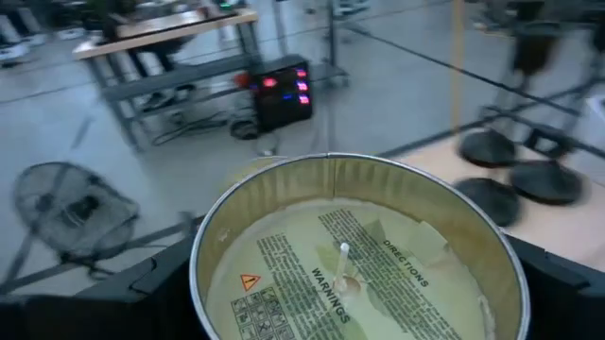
**How far back from the lens is point (42,63)? Round it.**
495 cm

**At which pixel can you see a metal candle tin, and how far away, in cm?**
(359,255), 10 cm

**Please identify which of point (563,238) and point (148,111) is nearest the camera.**
point (563,238)

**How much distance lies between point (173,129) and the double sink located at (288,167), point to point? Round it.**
not in this picture

